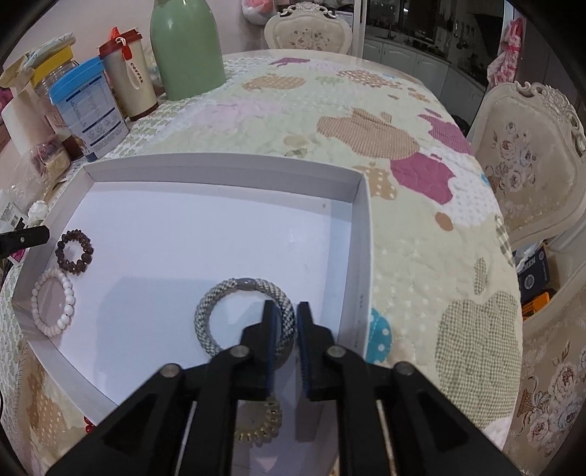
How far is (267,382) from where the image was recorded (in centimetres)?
6.4

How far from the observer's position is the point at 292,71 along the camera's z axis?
371 mm

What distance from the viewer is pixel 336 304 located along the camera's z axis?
133 mm

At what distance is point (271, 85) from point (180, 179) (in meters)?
0.269

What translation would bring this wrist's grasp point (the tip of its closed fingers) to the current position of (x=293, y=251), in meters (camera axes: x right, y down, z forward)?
(0.006, -0.036, 0.023)

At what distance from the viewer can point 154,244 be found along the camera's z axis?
160 millimetres

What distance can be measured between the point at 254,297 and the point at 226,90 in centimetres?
38.0

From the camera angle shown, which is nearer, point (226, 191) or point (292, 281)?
point (292, 281)

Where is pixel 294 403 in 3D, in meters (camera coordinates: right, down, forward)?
(0.007, 0.086, 0.104)

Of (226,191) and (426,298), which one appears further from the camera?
(226,191)

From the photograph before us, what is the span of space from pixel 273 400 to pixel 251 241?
0.345 feet

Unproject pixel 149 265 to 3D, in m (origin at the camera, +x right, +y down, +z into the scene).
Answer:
(-0.103, 0.012, 0.150)

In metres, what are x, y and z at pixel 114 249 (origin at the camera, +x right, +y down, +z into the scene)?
(-0.151, -0.001, 0.160)

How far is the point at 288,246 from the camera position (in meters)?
0.154

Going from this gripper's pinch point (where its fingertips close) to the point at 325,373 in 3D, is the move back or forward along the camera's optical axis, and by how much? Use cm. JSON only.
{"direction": "back", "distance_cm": 6.1}

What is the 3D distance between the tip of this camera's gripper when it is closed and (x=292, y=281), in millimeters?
21

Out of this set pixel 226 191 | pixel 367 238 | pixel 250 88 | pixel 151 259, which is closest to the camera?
pixel 367 238

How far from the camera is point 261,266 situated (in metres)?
0.147

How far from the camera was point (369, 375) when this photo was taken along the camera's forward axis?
6.0 cm

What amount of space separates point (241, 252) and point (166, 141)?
0.217 m

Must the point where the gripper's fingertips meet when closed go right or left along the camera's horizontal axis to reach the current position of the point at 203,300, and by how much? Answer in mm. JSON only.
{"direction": "left", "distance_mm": 50}

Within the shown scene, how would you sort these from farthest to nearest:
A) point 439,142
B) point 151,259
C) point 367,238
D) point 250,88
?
point 250,88, point 439,142, point 151,259, point 367,238

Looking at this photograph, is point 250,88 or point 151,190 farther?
point 250,88

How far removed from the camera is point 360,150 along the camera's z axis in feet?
0.692

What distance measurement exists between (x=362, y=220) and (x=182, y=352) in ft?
0.465

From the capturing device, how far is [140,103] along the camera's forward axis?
0.287 m

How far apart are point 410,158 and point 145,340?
299mm
